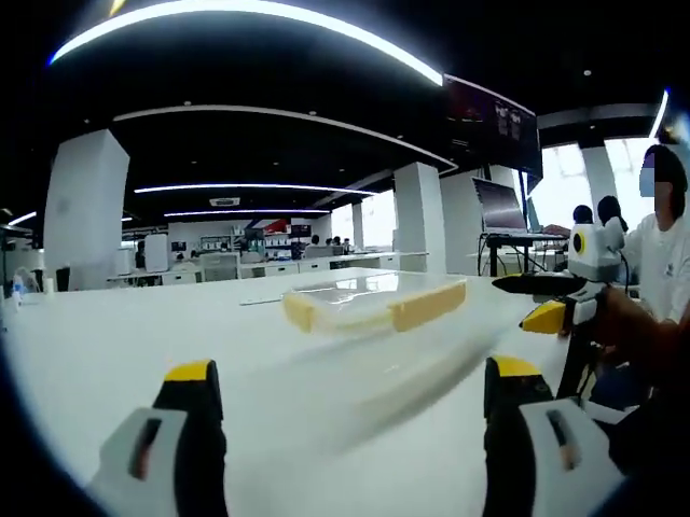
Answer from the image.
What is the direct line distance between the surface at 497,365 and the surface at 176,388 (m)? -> 0.14 meters
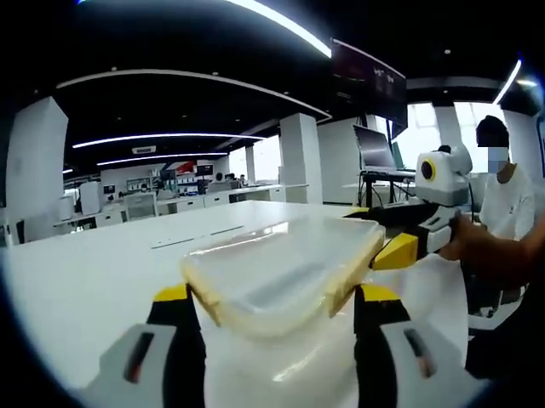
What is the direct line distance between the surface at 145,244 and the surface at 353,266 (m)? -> 0.53 meters
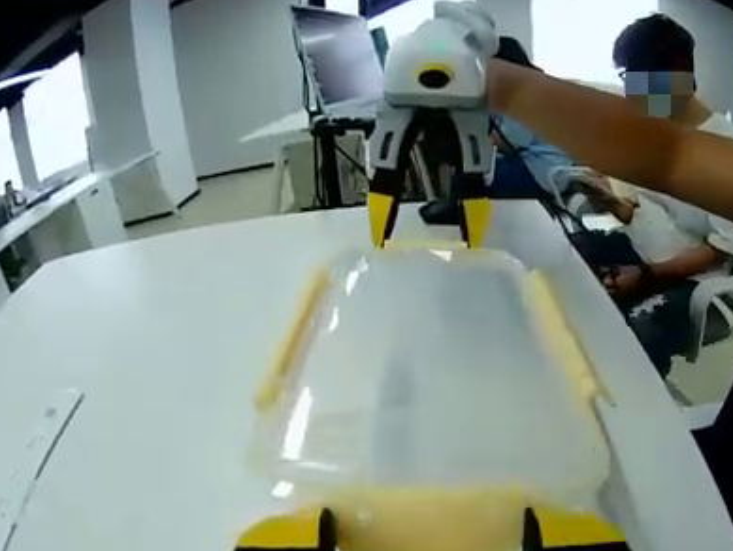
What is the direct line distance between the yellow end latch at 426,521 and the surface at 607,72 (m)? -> 5.43 meters
